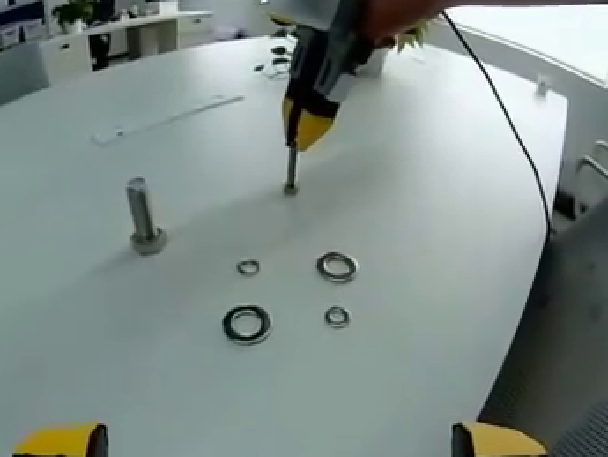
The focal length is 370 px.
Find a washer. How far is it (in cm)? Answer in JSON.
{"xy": [235, 313], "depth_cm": 27.4}
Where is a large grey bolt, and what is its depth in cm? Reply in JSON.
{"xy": [148, 240], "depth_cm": 31.9}
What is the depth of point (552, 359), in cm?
24.3
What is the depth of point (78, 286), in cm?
28.9
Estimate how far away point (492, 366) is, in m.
0.24
